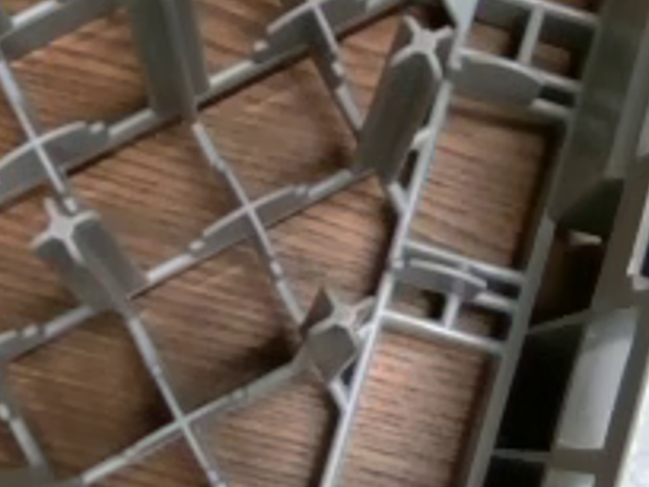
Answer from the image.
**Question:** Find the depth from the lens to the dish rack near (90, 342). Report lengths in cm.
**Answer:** 26.9 cm

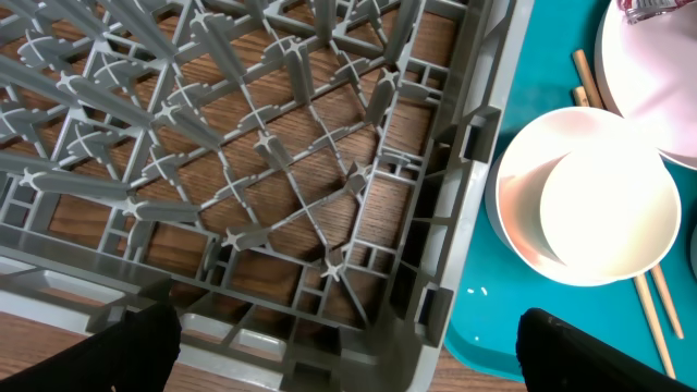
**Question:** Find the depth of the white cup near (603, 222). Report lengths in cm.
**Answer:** 19.4 cm

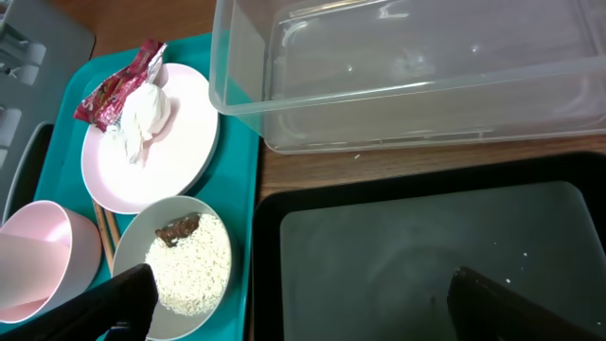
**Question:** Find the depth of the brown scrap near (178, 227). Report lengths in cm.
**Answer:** 29.0 cm

